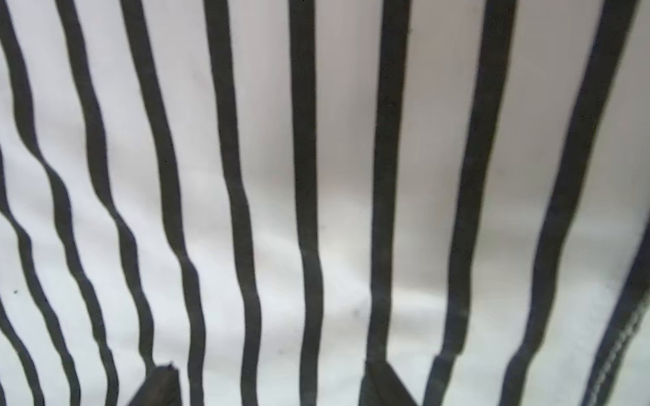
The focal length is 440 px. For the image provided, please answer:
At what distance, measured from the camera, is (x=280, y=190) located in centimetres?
11.3

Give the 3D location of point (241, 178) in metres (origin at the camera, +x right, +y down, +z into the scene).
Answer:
(-0.022, -0.006, 0.112)

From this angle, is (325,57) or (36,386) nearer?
(325,57)

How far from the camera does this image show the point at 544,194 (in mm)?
104

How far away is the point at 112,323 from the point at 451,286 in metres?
0.11

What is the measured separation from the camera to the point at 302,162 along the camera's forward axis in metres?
0.11

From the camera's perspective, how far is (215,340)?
0.15 meters

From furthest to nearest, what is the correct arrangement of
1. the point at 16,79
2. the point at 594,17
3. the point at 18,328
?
the point at 18,328 > the point at 16,79 > the point at 594,17

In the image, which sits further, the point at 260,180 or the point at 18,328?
the point at 18,328

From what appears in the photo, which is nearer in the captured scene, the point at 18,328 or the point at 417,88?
the point at 417,88

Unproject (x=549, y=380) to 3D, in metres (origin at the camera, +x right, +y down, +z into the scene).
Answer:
(0.059, 0.043, 0.135)

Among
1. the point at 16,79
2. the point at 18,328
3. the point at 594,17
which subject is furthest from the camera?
the point at 18,328

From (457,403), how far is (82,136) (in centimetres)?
12.9

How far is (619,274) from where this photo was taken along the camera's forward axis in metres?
0.11

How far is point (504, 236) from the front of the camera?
111mm

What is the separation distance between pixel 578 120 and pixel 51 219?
140 mm

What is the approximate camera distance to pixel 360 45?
0.09 m

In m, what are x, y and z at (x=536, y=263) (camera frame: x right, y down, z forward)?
(0.049, 0.012, 0.114)

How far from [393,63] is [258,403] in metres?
0.12

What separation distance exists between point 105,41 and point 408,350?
11.2cm

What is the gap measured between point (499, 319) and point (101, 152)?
4.40 inches

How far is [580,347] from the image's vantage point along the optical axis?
127mm

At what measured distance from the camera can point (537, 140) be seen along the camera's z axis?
9.7cm
